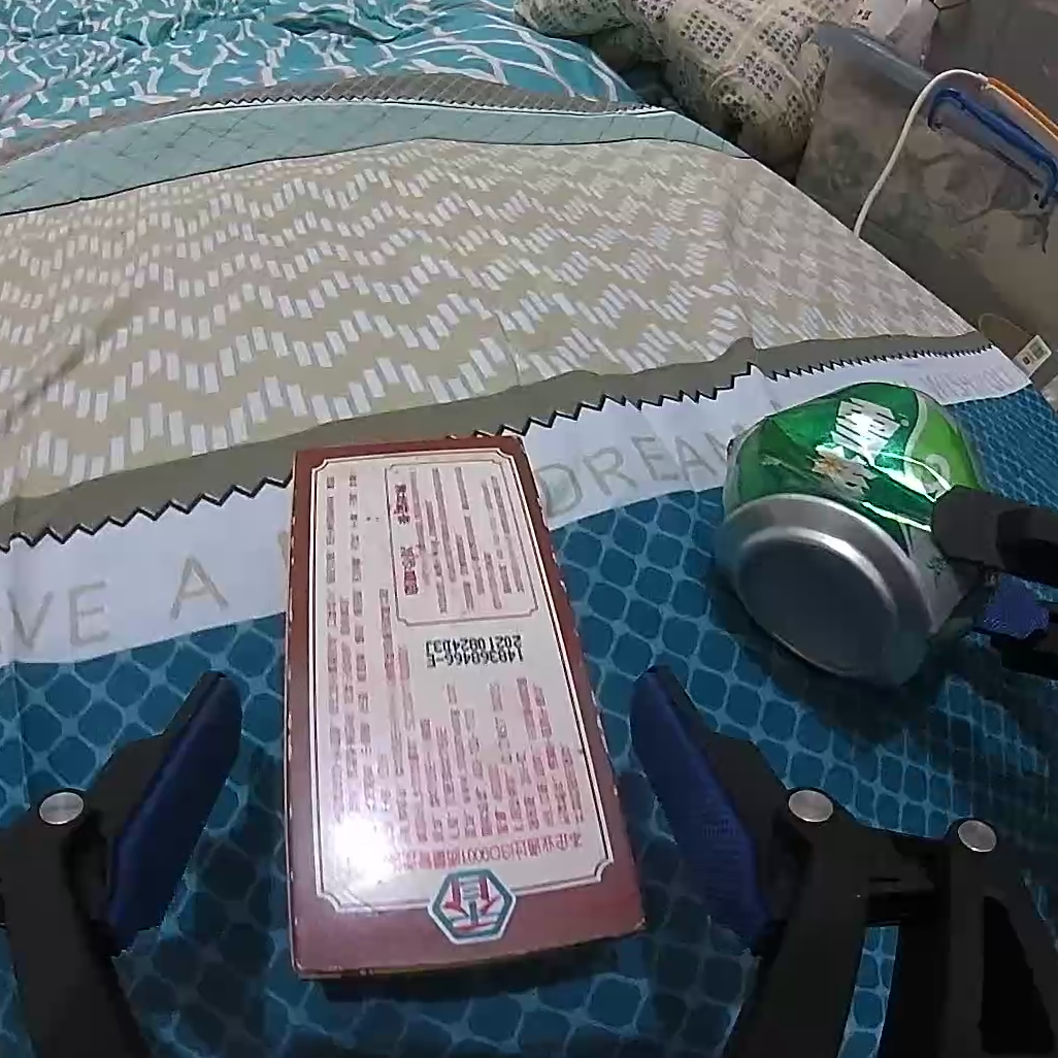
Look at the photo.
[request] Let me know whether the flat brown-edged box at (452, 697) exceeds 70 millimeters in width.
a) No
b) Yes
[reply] a
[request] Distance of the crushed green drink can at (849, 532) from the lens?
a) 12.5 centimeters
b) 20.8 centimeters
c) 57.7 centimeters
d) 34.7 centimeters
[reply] a
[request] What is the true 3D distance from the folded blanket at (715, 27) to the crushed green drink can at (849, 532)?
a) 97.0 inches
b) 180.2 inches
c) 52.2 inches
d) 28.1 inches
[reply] d
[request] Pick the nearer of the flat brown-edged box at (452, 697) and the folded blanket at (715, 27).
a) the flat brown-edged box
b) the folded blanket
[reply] a
